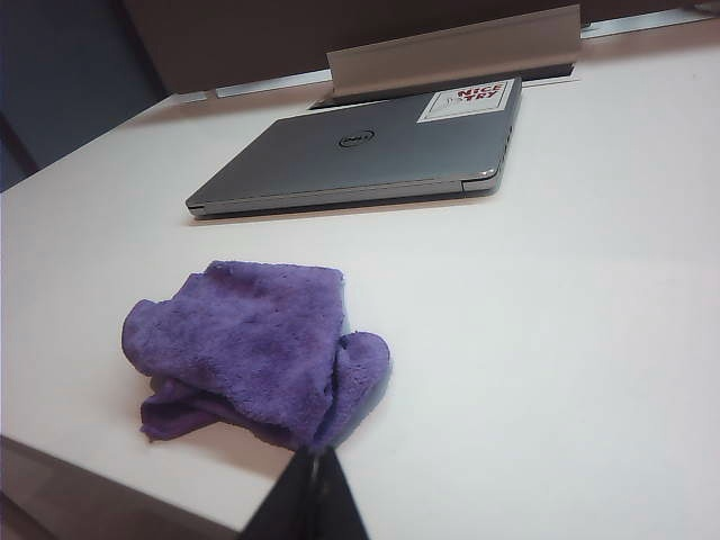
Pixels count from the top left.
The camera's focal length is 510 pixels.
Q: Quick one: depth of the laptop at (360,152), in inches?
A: 20.6in.
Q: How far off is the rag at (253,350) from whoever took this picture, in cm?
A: 28.3cm.
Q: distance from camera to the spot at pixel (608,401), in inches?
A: 9.5in.
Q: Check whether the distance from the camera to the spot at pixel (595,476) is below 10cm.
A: Nope.
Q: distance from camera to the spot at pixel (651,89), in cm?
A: 50.6cm.
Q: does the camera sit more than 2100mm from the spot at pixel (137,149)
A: Nope.
